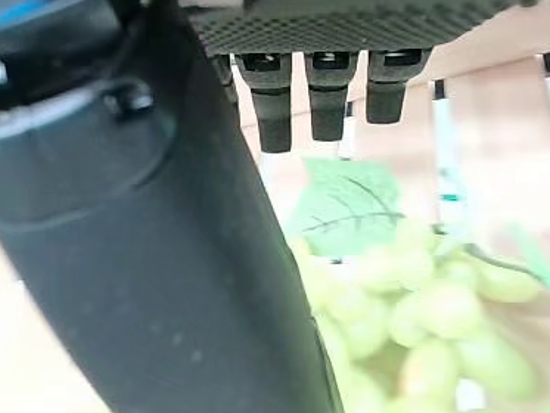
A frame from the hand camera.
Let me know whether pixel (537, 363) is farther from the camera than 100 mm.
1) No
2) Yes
2)
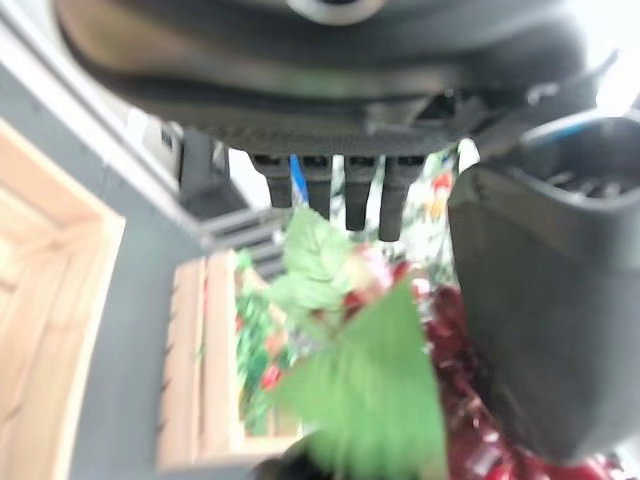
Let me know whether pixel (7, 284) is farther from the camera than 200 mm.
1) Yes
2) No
1)
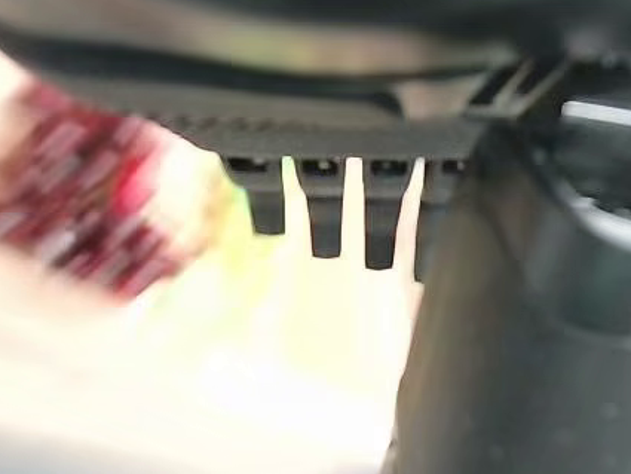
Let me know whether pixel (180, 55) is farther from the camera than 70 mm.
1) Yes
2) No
2)
